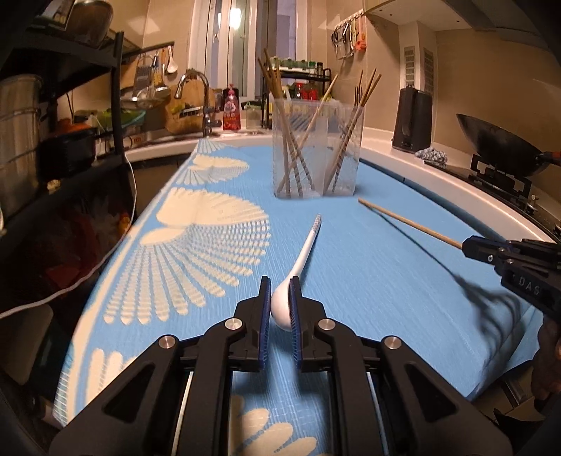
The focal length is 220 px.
Depth to pixel [330, 152], please. Use cm. Tell me briefly. The image puts pixel [330, 152] at a depth of 32 centimetres.
What distance is pixel [203, 218] from the camera at, in cm? Tell me briefly. Pixel [203, 218] sits 26 centimetres from the camera.
Does pixel [252, 310] lie farther from the camera than pixel [409, 148]? No
